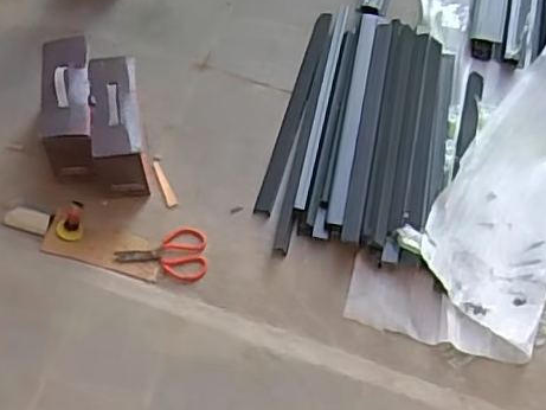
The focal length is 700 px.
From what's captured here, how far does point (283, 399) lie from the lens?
4.276ft

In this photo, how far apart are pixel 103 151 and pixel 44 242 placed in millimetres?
254

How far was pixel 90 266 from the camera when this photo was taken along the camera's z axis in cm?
146.6

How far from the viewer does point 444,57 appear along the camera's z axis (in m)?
1.743

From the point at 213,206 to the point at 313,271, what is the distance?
0.266 meters

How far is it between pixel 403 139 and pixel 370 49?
26.1cm

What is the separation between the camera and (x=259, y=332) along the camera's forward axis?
140.4 centimetres

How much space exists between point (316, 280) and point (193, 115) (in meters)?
0.498

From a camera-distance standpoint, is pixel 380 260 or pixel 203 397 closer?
pixel 203 397

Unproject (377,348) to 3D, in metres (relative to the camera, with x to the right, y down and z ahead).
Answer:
(0.214, 0.295, 1.448)

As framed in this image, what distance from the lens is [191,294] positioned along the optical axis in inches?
58.30

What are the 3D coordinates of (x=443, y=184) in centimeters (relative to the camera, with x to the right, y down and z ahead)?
(39.0, -4.8, 160.8)

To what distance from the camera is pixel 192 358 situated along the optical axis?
1.322 m

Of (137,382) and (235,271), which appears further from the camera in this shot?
(235,271)

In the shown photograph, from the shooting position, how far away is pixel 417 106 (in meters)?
1.646

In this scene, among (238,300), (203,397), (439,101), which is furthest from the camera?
(439,101)

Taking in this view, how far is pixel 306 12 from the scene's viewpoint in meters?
1.800

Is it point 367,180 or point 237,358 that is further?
point 367,180

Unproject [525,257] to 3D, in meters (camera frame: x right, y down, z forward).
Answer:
(0.556, 0.116, 1.556)

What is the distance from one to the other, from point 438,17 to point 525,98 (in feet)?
1.088

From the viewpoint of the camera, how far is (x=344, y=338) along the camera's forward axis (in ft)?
4.741

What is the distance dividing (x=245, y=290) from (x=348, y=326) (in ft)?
0.750

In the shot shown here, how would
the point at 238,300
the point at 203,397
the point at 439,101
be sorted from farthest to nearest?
1. the point at 439,101
2. the point at 238,300
3. the point at 203,397
